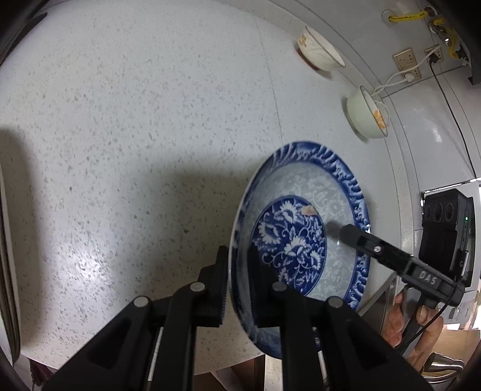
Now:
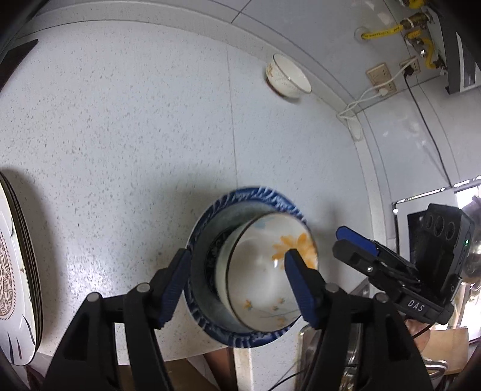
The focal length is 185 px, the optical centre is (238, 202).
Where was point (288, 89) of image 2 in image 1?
[323, 60]
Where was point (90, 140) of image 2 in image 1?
[100, 86]
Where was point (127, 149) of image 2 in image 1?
[147, 94]
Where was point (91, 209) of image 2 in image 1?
[91, 166]
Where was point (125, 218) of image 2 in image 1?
[138, 179]
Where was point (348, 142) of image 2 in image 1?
[376, 127]
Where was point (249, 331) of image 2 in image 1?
hidden
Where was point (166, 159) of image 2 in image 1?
[198, 108]
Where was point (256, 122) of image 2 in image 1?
[295, 88]
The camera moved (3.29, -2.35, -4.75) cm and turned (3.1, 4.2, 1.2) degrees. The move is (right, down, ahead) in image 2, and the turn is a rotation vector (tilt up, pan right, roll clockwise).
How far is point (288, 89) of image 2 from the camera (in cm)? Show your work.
In image 1: (323, 60)
Lens distortion: too large to triangulate
Depth by eye ≈ 31.3 cm
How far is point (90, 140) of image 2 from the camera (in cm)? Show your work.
In image 1: (100, 86)
Lens distortion: too large to triangulate
Depth by eye ≈ 14.2 cm
